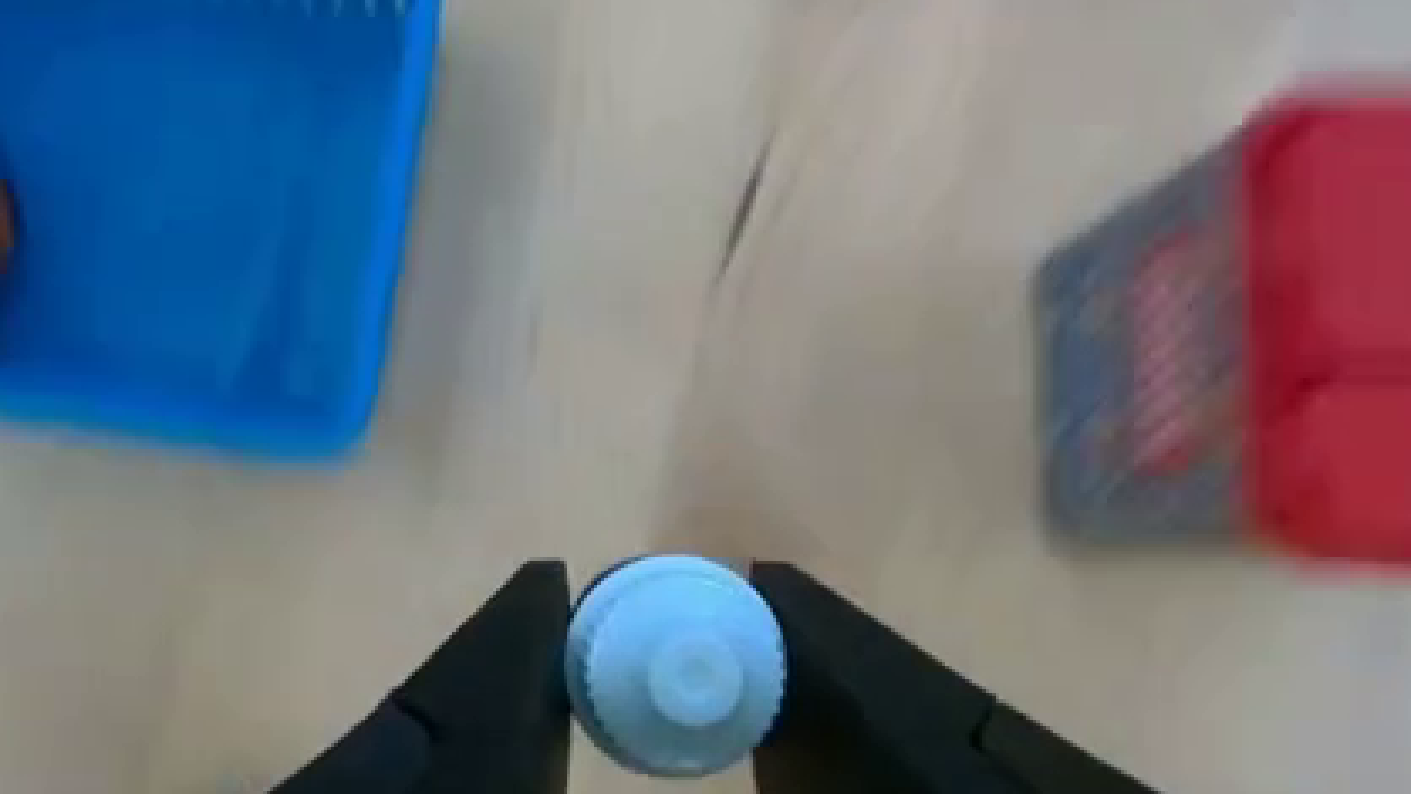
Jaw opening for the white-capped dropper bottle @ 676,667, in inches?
0.7 inches.
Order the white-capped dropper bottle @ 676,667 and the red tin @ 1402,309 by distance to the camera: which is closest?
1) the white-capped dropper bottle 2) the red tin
1
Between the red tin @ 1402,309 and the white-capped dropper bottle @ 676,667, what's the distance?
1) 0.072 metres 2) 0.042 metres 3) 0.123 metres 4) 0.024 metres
3
